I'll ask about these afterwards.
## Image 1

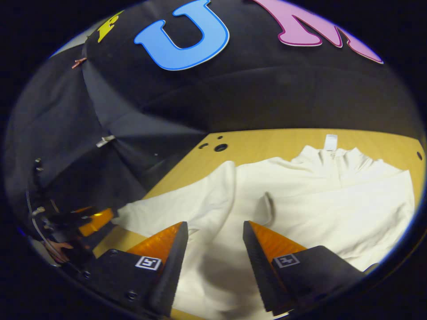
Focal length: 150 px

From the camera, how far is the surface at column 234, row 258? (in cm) 16.8
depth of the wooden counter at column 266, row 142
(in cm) 44.9
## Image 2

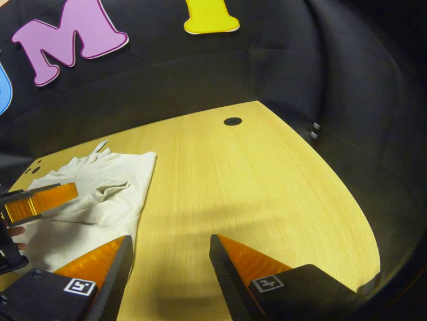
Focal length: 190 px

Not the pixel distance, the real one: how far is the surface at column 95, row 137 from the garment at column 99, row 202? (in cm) 44.6
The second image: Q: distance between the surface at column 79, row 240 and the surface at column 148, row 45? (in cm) 56.5
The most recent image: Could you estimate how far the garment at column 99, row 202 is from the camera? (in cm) 28.6
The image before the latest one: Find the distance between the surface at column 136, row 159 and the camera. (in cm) 73.9
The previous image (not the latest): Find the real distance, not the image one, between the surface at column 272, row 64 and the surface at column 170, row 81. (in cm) 34.4
